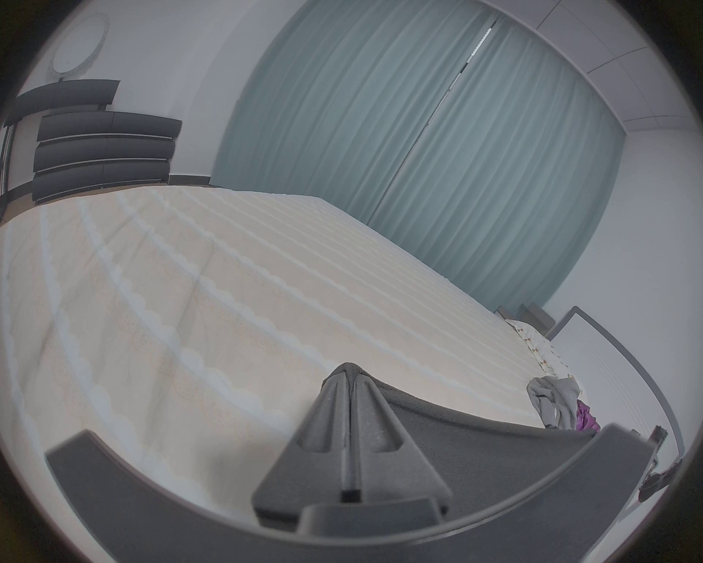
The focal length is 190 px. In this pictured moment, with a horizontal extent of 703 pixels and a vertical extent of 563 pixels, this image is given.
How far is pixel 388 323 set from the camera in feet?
1.027

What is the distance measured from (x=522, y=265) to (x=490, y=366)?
1.327m

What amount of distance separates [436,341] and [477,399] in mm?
132

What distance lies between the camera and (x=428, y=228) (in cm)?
127.0

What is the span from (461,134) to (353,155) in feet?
2.535

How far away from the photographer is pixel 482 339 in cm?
50.5

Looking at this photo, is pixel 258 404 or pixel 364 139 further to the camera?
pixel 364 139

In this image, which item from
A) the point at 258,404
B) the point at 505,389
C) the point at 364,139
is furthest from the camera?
the point at 364,139

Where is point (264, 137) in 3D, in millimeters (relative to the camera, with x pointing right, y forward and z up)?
(-731, 1274, 1214)

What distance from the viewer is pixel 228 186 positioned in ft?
5.015

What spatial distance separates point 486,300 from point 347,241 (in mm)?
1379

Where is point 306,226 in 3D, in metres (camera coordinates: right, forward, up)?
(-0.126, 0.514, 0.154)

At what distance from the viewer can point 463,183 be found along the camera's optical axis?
3.605 feet

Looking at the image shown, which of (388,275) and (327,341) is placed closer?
(327,341)

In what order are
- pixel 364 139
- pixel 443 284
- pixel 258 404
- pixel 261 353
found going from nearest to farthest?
pixel 258 404, pixel 261 353, pixel 443 284, pixel 364 139

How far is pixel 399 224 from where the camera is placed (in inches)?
51.63

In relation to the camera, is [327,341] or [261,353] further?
[327,341]

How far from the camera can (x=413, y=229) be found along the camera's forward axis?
129.9 centimetres

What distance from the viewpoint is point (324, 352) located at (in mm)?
196

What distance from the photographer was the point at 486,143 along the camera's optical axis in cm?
94.7

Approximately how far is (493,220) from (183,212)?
1.613 m

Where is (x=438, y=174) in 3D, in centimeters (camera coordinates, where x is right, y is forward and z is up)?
(59.6, 111.9, 72.7)

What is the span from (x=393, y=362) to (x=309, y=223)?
0.461 meters
